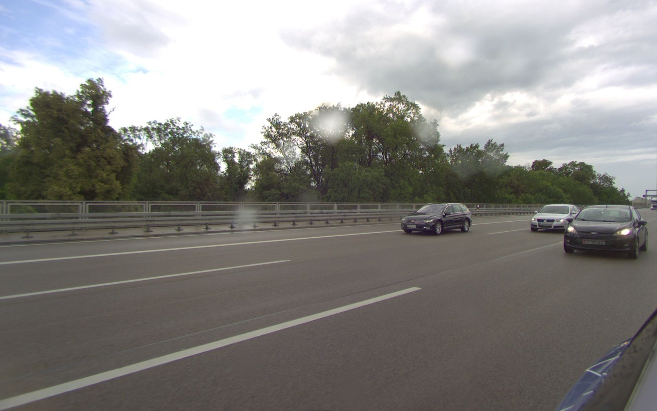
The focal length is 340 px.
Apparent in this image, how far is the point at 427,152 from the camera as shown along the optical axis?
48471 mm

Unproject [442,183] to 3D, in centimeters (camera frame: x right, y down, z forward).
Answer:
(1646, -248, 4703)

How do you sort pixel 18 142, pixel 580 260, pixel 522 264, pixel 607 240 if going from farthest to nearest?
pixel 18 142 → pixel 607 240 → pixel 580 260 → pixel 522 264

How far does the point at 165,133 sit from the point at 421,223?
165 ft

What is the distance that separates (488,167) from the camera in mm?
46748

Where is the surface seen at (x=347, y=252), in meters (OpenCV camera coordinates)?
(0.69, 1.42, 9.87)

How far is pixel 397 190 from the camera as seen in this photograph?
41.1 metres

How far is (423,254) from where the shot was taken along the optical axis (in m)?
9.70

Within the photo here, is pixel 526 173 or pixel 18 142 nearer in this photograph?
pixel 18 142

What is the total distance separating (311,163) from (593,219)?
4523 centimetres

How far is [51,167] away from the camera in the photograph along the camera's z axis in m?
29.3

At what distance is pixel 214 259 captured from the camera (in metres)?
8.64

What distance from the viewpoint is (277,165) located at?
5159 cm

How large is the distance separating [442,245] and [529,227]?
38.9 feet

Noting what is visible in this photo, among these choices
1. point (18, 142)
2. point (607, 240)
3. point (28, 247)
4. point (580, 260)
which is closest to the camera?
point (580, 260)

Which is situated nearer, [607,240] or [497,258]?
[497,258]

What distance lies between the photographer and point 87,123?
30370 mm

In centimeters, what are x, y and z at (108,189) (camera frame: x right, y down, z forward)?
(-1936, -101, 3047)

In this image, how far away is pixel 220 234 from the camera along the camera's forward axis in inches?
593

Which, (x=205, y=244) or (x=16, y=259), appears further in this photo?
(x=205, y=244)

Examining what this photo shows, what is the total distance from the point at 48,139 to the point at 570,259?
121ft

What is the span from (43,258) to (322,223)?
558 inches

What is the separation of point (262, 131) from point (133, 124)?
22434 millimetres
